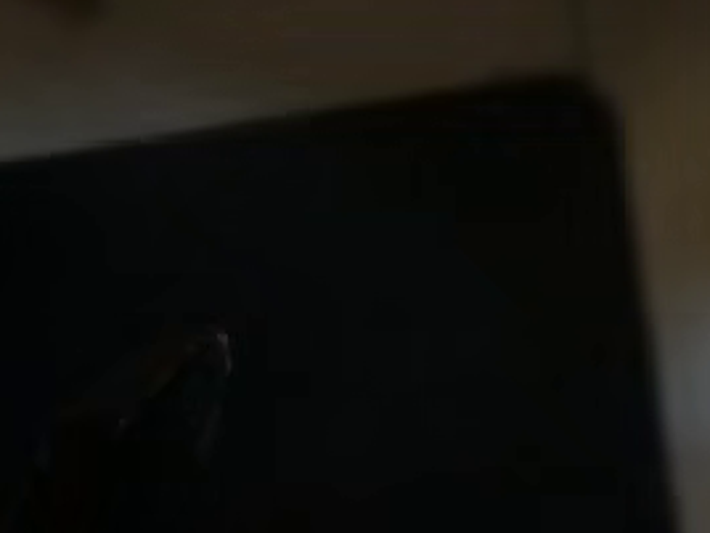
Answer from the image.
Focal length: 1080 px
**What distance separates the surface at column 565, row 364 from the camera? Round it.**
That's 0.58 m.

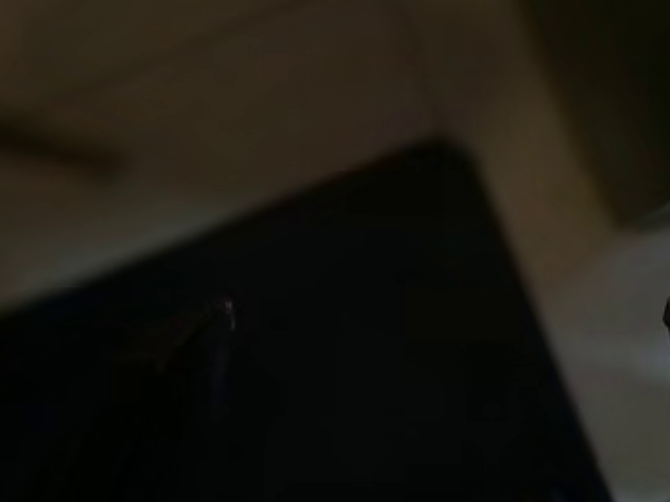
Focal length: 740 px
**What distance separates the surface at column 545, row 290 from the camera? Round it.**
That's 0.59 m.

